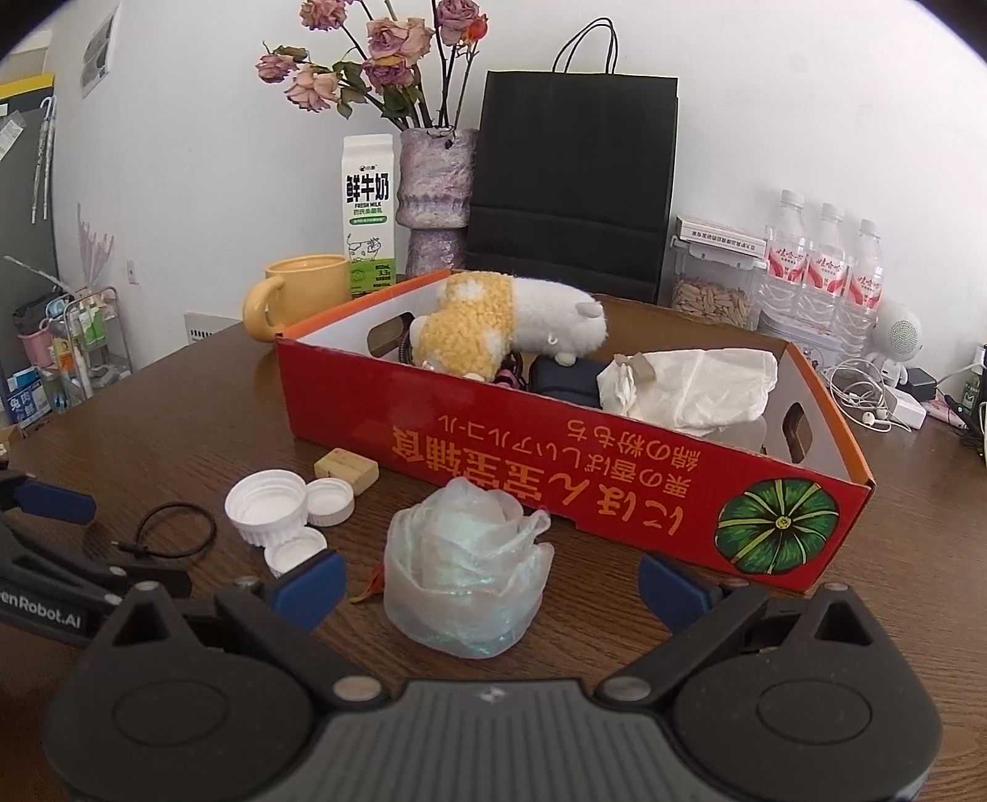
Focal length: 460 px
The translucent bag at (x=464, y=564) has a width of 0.057 m.
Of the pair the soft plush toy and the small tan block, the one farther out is the soft plush toy.
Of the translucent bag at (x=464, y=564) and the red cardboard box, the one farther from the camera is the red cardboard box.
